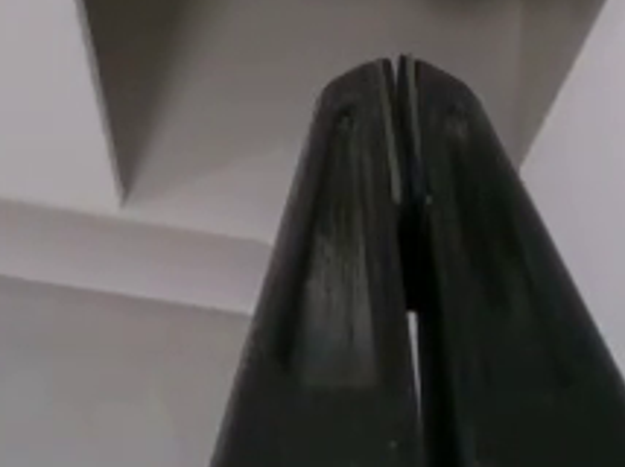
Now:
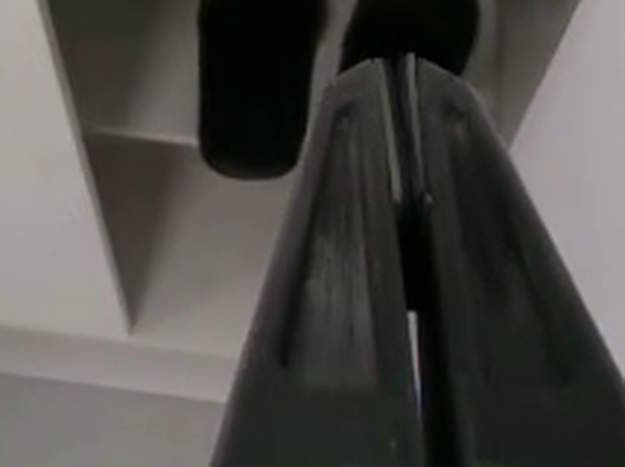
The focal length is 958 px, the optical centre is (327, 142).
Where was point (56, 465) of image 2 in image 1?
[23, 377]
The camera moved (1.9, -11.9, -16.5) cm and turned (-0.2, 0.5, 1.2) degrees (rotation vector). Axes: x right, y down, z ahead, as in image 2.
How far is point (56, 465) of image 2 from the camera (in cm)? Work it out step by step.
Same point in image 1: (23, 377)
Lens distortion: small
Without the rotation = (23, 377) rotated by (0.2, -0.5, -1.2) degrees = (19, 381)
Parallax in y = 381 - 465 = -84 px
Pixels from centre = 381 - 142 = 239 px
Depth = (focal length × move down - pixels from centre × move ahead) / parallax = (958 × (-11.9) - 239 × (-16.5)) / (-84) = (-11400.2 - (-3943.5)) / (-84) = -7456.7 / (-84) = 88.8 cm
